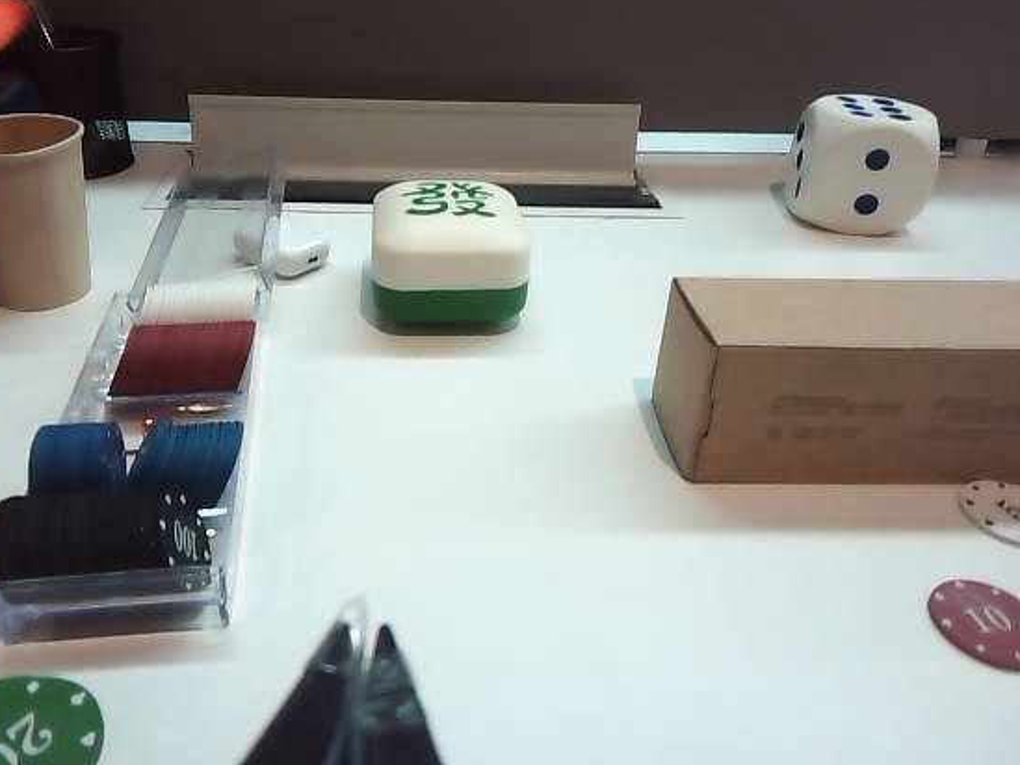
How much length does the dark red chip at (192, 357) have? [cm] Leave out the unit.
5.6
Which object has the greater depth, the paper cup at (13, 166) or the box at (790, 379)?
paper cup
